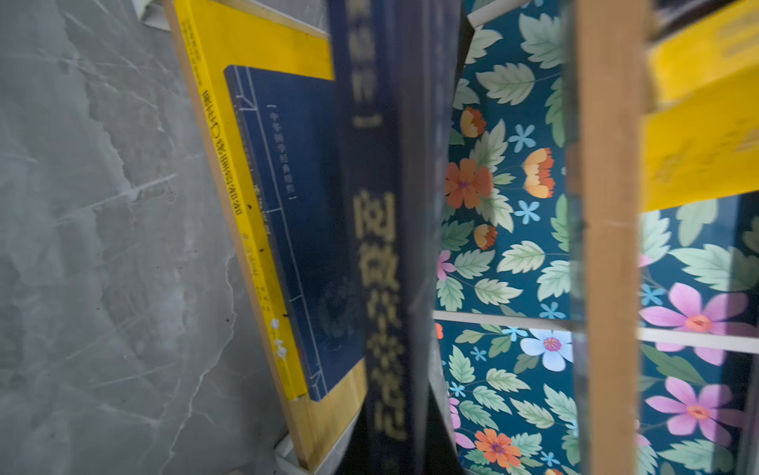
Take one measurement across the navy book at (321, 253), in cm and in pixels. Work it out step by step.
Actual size ≈ 18.3 cm
Edge pixels: (278, 72), (349, 371)
Size in the image = √((349 − 278)² + (371 − 72)²) = 307 px
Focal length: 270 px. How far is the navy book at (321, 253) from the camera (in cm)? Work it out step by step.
Depth = focal length × actual size ÷ size in the image = 270 × 18.3 ÷ 307 = 16.1 cm
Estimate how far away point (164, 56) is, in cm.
15.0
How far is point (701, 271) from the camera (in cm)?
30.3
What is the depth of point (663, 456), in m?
0.38
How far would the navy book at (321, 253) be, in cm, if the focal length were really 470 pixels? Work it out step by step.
Depth = focal length × actual size ÷ size in the image = 470 × 18.3 ÷ 307 = 28.0 cm
